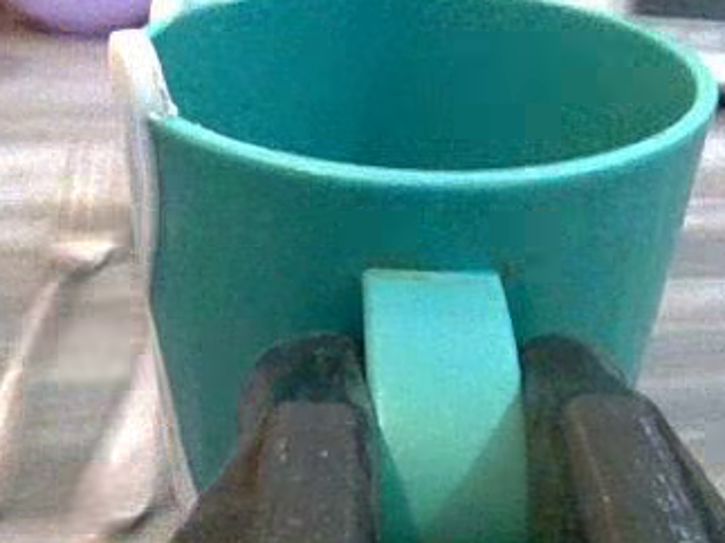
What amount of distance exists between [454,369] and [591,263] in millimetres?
27

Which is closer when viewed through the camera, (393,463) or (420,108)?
(393,463)

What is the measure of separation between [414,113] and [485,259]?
77 millimetres

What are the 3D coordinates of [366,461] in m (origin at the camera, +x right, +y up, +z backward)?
(0.000, -0.015, -0.070)

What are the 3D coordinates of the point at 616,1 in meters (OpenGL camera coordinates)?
(0.143, 0.152, -0.529)

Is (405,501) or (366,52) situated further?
(366,52)

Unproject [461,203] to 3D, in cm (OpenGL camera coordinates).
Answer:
(1.0, 0.7, -9.3)

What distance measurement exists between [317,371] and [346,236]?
0.65 inches

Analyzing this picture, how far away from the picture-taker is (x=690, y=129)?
110mm

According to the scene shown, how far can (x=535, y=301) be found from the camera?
10.3 cm

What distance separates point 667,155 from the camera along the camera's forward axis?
106 mm

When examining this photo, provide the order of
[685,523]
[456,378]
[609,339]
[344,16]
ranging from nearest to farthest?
[685,523] → [456,378] → [609,339] → [344,16]

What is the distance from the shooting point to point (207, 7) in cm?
14.5

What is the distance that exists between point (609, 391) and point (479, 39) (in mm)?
94

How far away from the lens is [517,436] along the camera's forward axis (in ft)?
0.265

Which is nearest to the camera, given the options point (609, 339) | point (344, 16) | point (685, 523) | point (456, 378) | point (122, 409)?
point (685, 523)

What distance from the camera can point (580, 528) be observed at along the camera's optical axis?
64 millimetres

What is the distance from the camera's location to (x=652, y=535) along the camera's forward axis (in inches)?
2.44

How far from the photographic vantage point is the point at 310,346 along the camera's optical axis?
0.091m

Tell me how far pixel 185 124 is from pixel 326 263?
2.3 centimetres

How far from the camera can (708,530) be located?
0.210 feet

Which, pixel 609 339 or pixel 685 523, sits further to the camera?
pixel 609 339

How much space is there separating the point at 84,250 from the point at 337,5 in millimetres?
188
